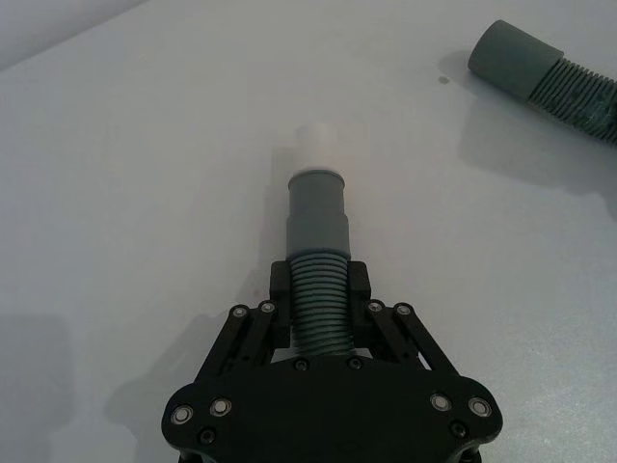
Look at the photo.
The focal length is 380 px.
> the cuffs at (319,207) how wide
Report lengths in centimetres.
2.2
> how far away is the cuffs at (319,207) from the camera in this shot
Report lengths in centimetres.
15.0
